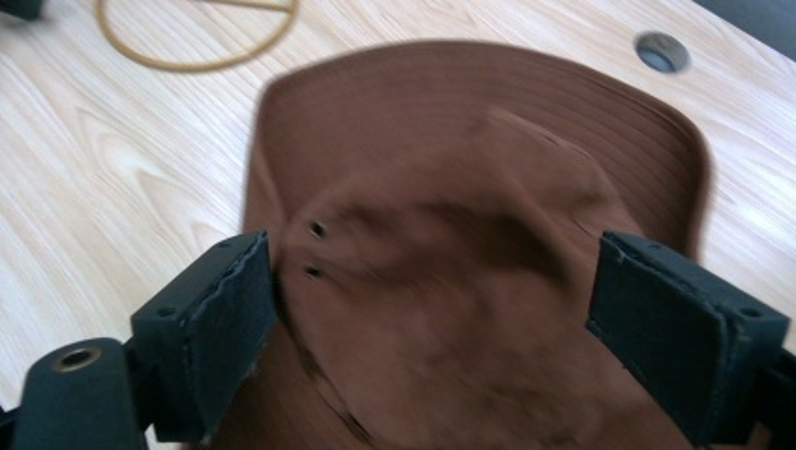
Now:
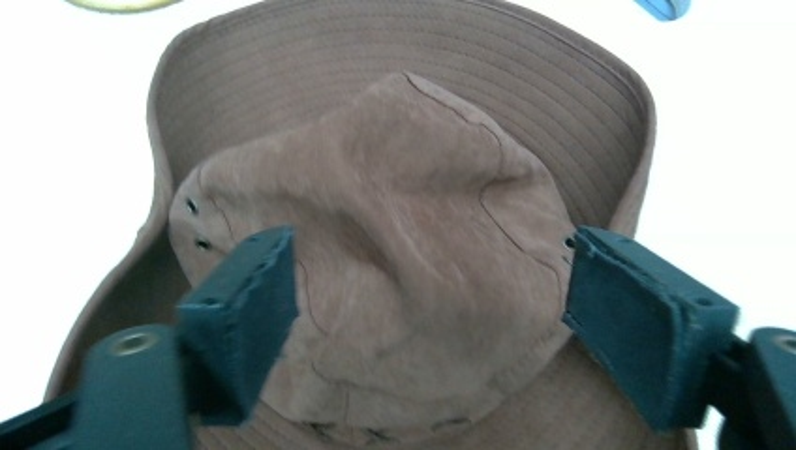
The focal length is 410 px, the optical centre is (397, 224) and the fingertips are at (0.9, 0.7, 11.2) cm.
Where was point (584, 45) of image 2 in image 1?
[626, 90]
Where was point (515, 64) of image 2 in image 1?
[564, 108]
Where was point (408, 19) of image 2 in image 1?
[466, 71]
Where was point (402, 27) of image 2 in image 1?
[462, 78]
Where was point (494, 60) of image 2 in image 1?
[546, 105]
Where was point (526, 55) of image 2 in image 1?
[575, 101]
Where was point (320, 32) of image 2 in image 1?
[386, 83]
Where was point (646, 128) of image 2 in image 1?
[697, 155]
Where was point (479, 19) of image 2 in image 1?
[529, 70]
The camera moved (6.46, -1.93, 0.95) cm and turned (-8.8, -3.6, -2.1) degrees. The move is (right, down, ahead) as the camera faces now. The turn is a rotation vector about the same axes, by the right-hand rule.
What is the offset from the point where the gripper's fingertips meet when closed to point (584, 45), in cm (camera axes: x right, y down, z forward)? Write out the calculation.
Match in image 1: (626, 90)
Lens distortion: small
With the camera's turn undone = (626, 90) rotated by (8.8, 3.6, 2.1) degrees = (684, 19)
Parallax in x = 684 − 584 = 100 px
Pixels from centre = 684 − 397 = 287 px
Depth = (focal length × move right − pixels from centre × move ahead) / parallax = (410 × 6.46 − 287 × 0.95) / 100 = (2648.6 − 272.65) / 100 = 2375.95 / 100 = 23.8 cm
Right of the camera ≈ 11.0 cm
Down from the camera ≈ -10.5 cm
From the fingertips = (right, down, depth) − fingertips = (11.0, -10.5, 23.8) − (0.9, 0.7, 11.2) = (10.1, -11.2, 12.6) cm
Would the fingertips close on that exact spot? no
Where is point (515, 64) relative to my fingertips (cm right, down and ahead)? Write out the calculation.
Match in image 1: (564, 108)
Lens distortion: small
With the camera's turn undone = (564, 108) rotated by (8.8, 3.6, 2.1) degrees = (612, 39)
Parallax in x = 612 − 515 = 97 px
Pixels from centre = 612 − 397 = 215 px
Depth = (focal length × move right − pixels from centre × move ahead) / parallax = (410 × 6.46 − 215 × 0.95) / 97 = (2648.6 − 204.25) / 97 = 2444.35 / 97 = 25.2 cm
Right of the camera = (x − centre x) × depth / focal length = (515 − 397) × 25.2 / 410 = 7.3 cm
Down from the camera = (y − centre y) × depth / focal length = (64 − 224) × 25.2 / 410 = -9.8 cm
From the fingertips = (right, down, depth) − fingertips = (7.3, -9.8, 25.2) − (0.9, 0.7, 11.2) = (6.4, -10.5, 14.0) cm
Would the fingertips close on that exact spot? no
